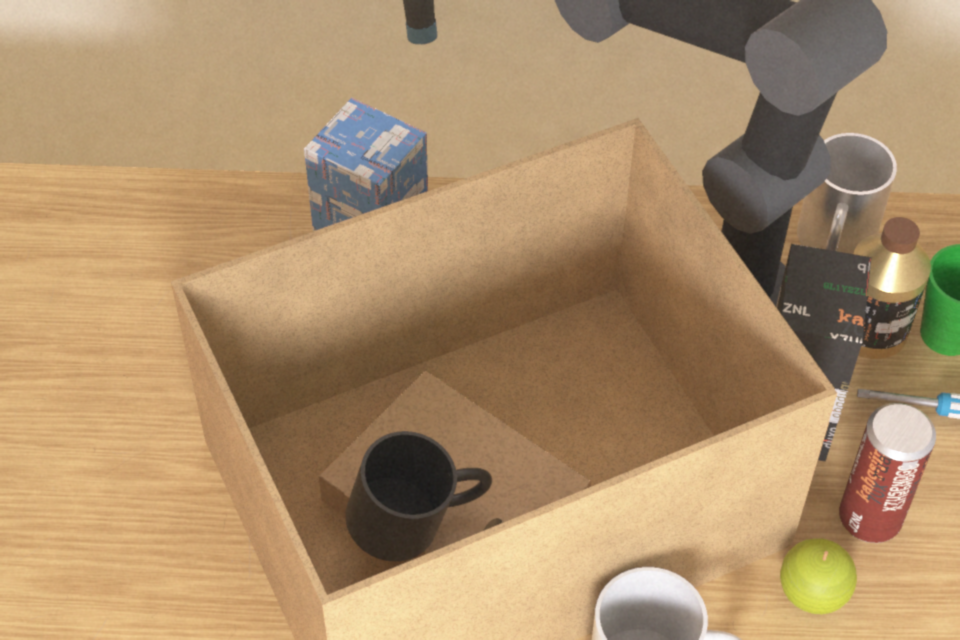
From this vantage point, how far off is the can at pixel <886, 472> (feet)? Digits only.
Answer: 4.4
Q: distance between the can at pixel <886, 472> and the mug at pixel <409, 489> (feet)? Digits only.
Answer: 1.2
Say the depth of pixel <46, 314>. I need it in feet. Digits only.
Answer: 5.2
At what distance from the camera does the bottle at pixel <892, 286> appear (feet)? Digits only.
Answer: 4.8
